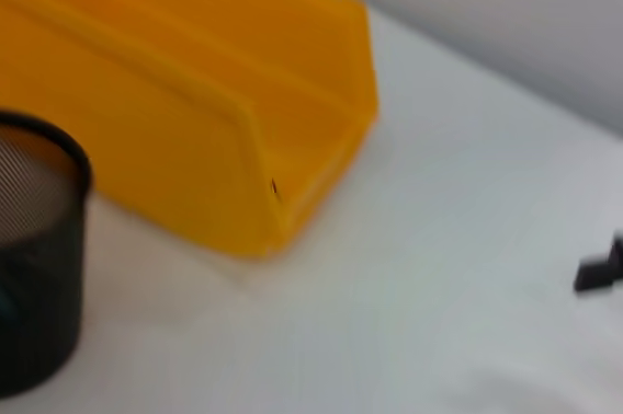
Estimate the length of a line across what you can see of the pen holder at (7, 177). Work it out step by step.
True size ≈ 12.0 cm
Opposite edges: (6, 112), (6, 397)
Apparent size = 397 - 112 = 285 px
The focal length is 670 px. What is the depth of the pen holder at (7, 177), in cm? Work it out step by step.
Depth = focal length × true size / apparent size = 670 × 12.0 / 285 = 28.2 cm
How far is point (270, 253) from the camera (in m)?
0.38
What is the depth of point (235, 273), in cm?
36.5
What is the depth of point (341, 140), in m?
0.39
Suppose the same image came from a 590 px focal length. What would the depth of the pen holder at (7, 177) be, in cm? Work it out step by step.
Depth = focal length × true size / apparent size = 590 × 12.0 / 285 = 24.8 cm
